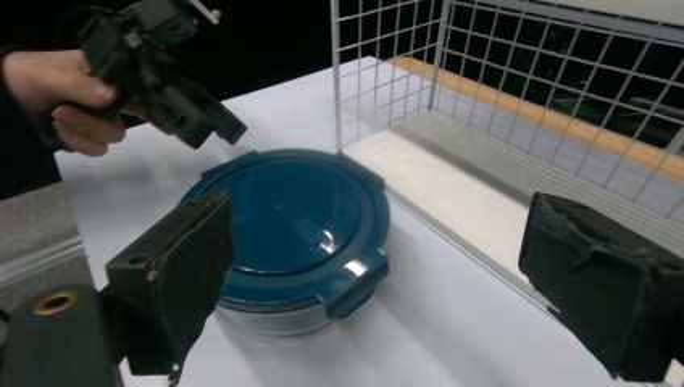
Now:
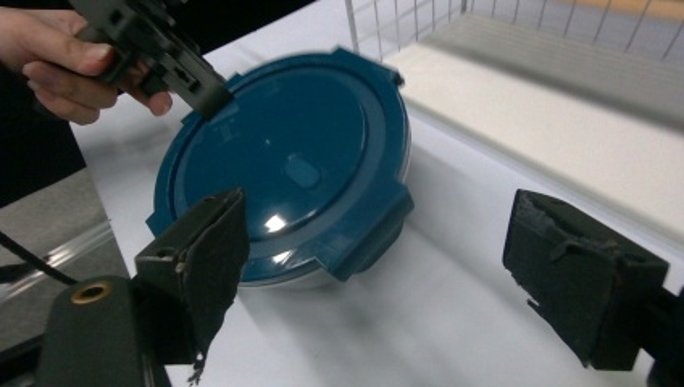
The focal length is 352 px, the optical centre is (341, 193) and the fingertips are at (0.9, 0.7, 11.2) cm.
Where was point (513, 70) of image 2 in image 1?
[465, 166]
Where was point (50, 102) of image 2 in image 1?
[70, 139]
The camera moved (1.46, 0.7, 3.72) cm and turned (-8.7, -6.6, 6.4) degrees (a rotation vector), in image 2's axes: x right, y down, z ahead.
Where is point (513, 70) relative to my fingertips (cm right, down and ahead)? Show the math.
Same point in image 1: (465, 166)
Lens distortion: small
Corrected for the turn = (465, 166) rotated by (8.7, 6.6, -6.4) degrees = (510, 91)
Shift in y = 91 - 70 = 21 px
Pixels from centre = 91 - 193 = -102 px
Depth = (focal length × move down - pixels from centre × move ahead) / shift = (352 × 0.7 - (-102) × 3.72) / 21 = (246.4 - (-379.44)) / 21 = 625.84 / 21 = 29.8 cm
Right of the camera ≈ 14.7 cm
Down from the camera ≈ -10.5 cm
Offset = (right, down, depth) - fingertips = (14.7, -10.5, 29.8) - (0.9, 0.7, 11.2) = (13.8, -11.2, 18.6) cm
Between the fingers? no
